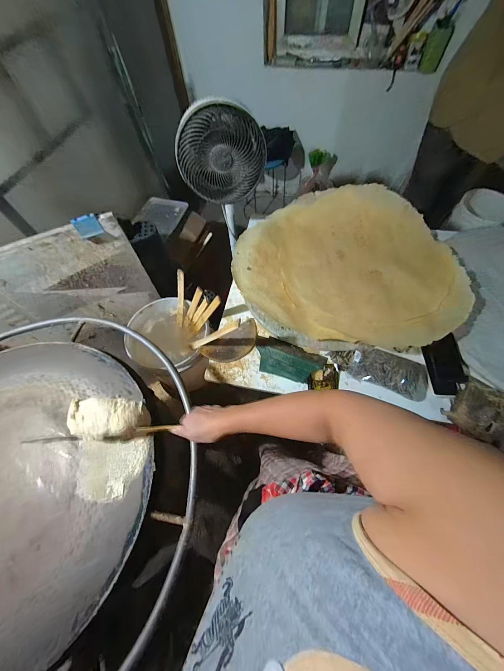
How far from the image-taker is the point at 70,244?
77.2 centimetres

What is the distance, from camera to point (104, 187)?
3.872 ft

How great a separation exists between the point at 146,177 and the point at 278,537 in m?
1.68

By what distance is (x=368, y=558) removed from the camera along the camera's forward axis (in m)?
0.18

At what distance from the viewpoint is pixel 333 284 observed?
35.49 inches

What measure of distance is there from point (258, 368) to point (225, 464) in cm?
67.4

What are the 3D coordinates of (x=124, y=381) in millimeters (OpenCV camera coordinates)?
(-309, 110, 614)

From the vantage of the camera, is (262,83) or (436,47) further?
(262,83)

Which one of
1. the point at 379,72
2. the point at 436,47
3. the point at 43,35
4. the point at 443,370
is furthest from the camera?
the point at 379,72

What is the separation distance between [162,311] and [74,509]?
627 millimetres

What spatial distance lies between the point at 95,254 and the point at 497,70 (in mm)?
1557

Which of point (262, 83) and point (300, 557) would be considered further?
point (262, 83)

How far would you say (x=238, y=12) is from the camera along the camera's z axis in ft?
4.60

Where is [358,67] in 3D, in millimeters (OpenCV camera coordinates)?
(643, -1614, 1527)

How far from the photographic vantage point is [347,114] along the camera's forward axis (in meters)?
1.73

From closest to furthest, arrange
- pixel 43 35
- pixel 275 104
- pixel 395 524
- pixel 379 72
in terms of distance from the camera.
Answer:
pixel 395 524 < pixel 43 35 < pixel 379 72 < pixel 275 104

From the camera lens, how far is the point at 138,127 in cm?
130.3

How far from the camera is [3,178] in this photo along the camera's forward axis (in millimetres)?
823

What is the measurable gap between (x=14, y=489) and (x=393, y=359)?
948 mm

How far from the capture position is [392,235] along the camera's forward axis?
0.97 m

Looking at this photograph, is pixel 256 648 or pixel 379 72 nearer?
pixel 256 648

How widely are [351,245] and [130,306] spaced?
0.90 meters

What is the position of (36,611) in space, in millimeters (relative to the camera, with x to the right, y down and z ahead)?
(-365, 467, 429)
